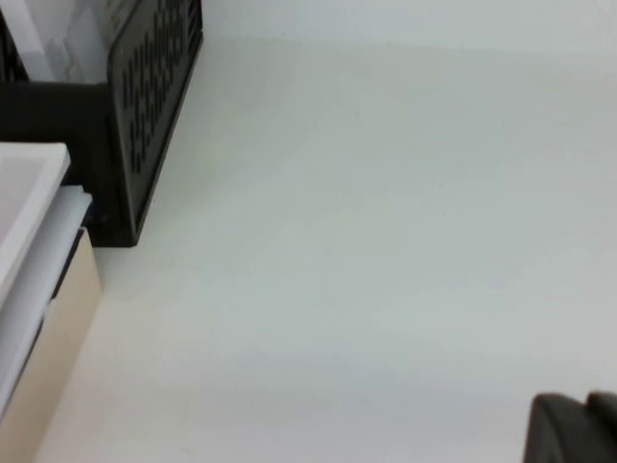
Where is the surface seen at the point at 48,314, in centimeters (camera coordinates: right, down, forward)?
(-10.2, 3.3, 28.3)

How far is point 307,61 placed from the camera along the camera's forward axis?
532mm

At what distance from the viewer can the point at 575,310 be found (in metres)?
0.35

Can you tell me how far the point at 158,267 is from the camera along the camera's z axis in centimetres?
35.9

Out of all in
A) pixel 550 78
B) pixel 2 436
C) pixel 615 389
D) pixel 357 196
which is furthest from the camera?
pixel 550 78

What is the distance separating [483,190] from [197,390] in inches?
8.35

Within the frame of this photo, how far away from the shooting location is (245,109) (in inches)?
18.83

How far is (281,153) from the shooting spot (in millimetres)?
442

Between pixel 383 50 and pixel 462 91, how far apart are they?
7.5cm

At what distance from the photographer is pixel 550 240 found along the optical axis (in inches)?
15.45

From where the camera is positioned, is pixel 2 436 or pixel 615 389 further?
pixel 615 389

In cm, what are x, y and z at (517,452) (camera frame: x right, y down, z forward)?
(8.3, 8.8, 29.0)

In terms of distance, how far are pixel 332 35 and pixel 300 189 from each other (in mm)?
190

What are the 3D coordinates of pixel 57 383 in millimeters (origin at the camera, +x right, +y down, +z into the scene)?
(-102, 62, 293)

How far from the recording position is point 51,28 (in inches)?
13.79

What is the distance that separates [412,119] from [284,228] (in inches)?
5.56

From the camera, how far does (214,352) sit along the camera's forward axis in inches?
12.57

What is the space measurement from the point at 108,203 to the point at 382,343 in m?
0.15

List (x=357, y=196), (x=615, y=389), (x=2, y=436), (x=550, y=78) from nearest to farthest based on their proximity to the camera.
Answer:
(x=2, y=436), (x=615, y=389), (x=357, y=196), (x=550, y=78)

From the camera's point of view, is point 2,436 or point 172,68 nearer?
point 2,436

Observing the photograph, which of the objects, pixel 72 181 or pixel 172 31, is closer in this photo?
pixel 72 181

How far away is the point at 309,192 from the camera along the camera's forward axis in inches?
16.28

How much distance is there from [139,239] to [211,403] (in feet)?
0.36
